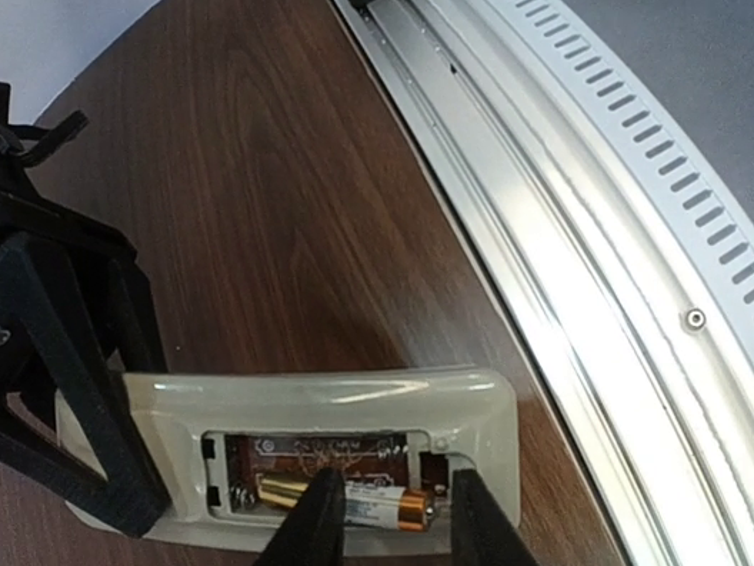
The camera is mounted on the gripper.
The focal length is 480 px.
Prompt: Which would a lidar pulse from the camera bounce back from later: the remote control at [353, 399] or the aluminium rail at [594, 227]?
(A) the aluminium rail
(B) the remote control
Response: A

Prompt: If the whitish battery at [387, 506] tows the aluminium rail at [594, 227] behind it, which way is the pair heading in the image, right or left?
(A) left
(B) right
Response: A

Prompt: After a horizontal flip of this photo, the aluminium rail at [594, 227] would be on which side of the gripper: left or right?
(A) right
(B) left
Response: B

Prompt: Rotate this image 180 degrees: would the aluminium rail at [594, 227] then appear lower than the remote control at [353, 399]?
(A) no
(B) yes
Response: B

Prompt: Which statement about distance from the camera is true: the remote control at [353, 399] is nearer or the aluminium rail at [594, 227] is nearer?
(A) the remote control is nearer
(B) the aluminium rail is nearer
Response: A

